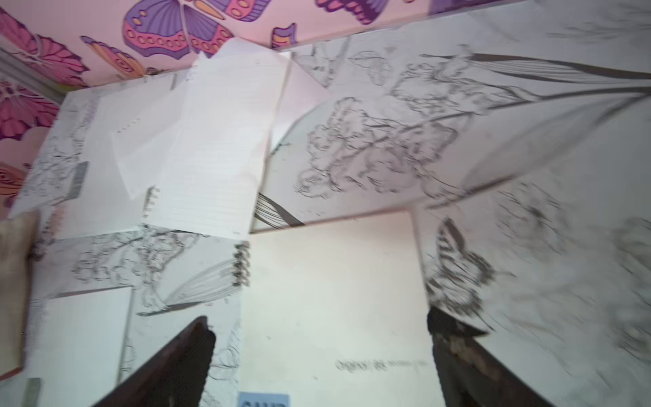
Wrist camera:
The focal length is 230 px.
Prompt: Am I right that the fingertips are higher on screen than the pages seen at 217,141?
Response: no

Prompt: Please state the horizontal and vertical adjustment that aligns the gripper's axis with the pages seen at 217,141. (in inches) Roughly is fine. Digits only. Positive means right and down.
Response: -6, +0

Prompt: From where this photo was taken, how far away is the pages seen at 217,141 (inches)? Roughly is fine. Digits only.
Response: 13

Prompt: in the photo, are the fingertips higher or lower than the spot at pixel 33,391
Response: higher

